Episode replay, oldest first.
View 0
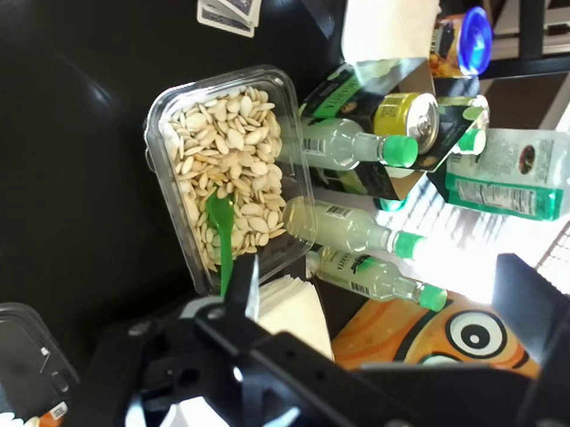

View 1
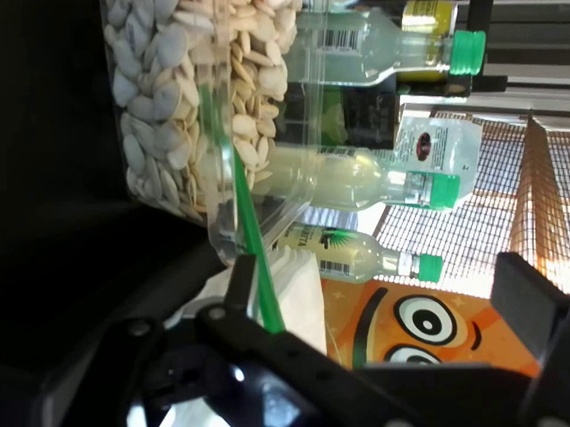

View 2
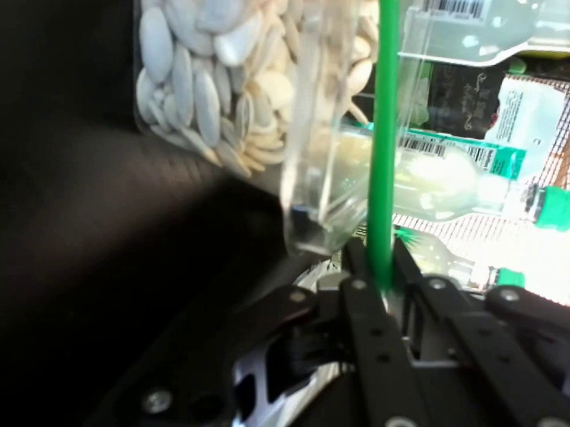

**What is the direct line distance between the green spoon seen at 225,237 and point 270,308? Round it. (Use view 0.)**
roughly 8cm

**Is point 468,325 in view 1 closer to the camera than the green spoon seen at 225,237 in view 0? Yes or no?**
no

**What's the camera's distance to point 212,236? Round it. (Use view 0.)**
roughly 37cm

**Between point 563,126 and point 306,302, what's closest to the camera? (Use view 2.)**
point 306,302

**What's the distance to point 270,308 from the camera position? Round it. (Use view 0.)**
roughly 41cm

